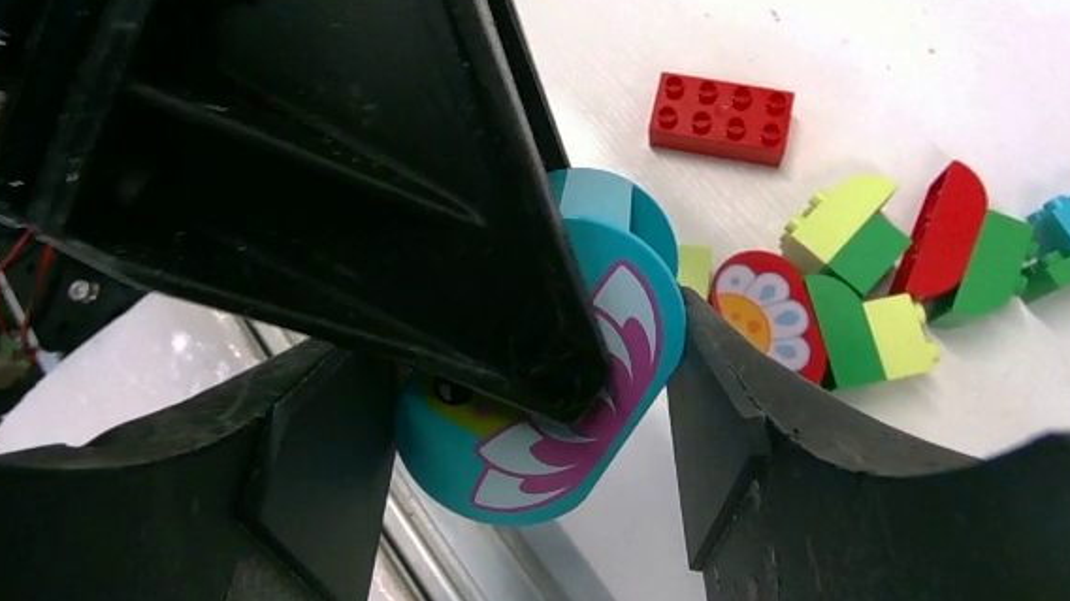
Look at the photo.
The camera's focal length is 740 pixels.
Edge to edge, how wide is the red lego located at (x=713, y=119)? 3.4 cm
What is the true length of the red lego located at (x=713, y=119), not its size in pixels? 6.2 cm
I need to know which is nearer the camera, the red lego located at (x=713, y=119) or the green lego located at (x=1006, y=243). the green lego
